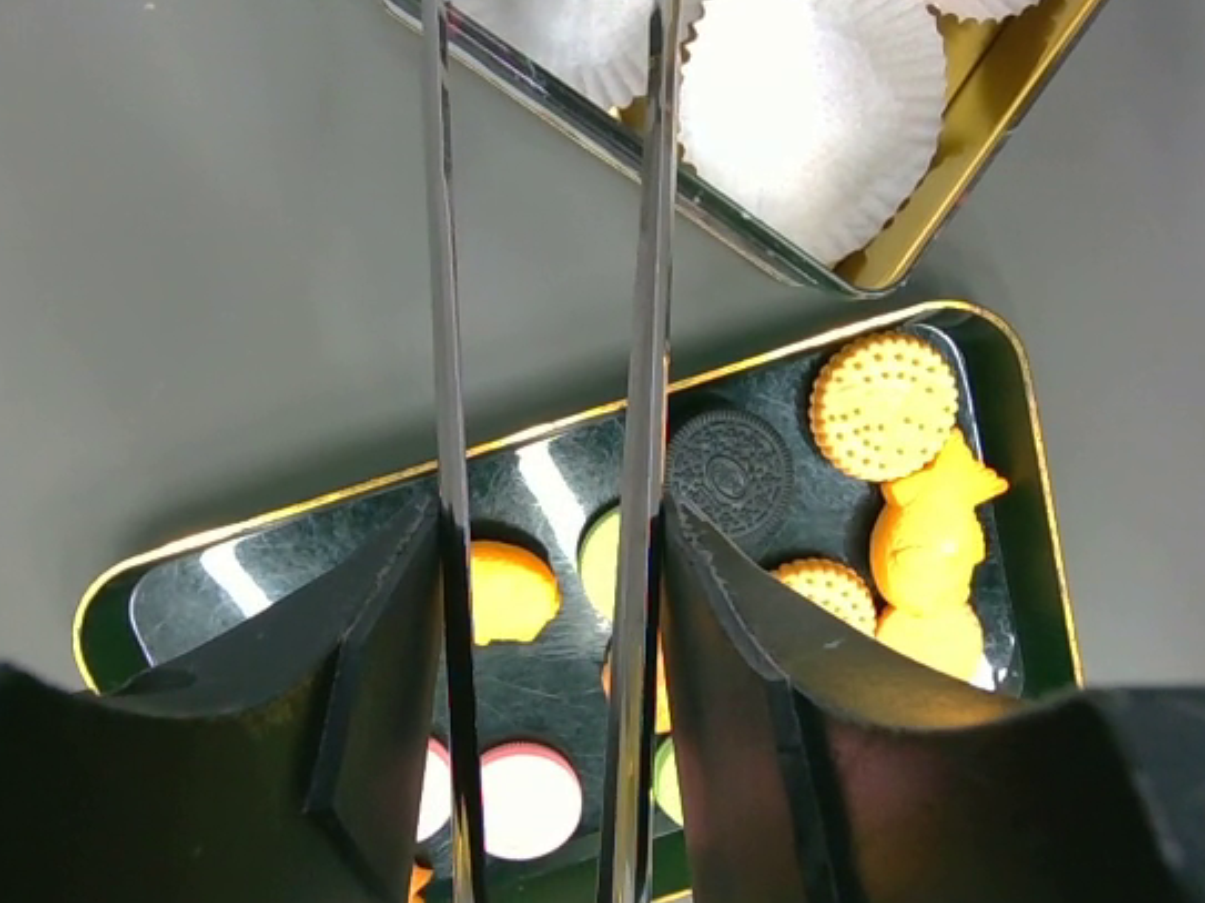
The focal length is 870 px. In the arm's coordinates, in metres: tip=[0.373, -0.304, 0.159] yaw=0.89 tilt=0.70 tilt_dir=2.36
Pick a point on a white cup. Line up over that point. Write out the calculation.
White cup: at (600, 7)
Where the gripper would land: (518, 392)
Gap right in the picture ≈ 0.025 m
Gap up in the picture ≈ 0.115 m
Picture right, in the arm's axes = (cos(yaw), sin(yaw)) = (cos(0.89), sin(0.89)) = (0.629, 0.777)
Picture up, in the arm's axes = (-sin(yaw), cos(yaw)) = (-0.777, 0.629)
Move = gap right × picture right + gap up × picture up = 0.025 × (0.629, 0.777) + 0.115 × (-0.777, 0.629) = (-0.074, 0.092) m
Goal = tip + move = (0.373, -0.304) + (-0.074, 0.092) = (0.299, -0.212) m
Distance to move = √((-0.074)² + 0.092²) = 0.118 m
Lined up to begin with (within 0.02 m)? 0.118 ≥ 0.02, so no
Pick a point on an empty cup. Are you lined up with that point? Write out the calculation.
Empty cup: at (811, 85)
Where the gripper would land: (518, 392)
Gap right in the picture ≈ 0.086 m
Gap up in the picture ≈ 0.093 m
Picture right, in the arm's axes = (cos(yaw), sin(yaw)) = (cos(0.89), sin(0.89)) = (0.629, 0.777)
Picture up, in the arm's axes = (-sin(yaw), cos(yaw)) = (-0.777, 0.629)
Move = gap right × picture right + gap up × picture up = 0.086 × (0.629, 0.777) + 0.093 × (-0.777, 0.629) = (-0.018, 0.125) m
Goal = tip + move = (0.373, -0.304) + (-0.018, 0.125) = (0.355, -0.179) m
Distance to move = √((-0.018)² + 0.125²) = 0.126 m
Lined up (within 0.02 m)? 0.126 ≥ 0.02, so no
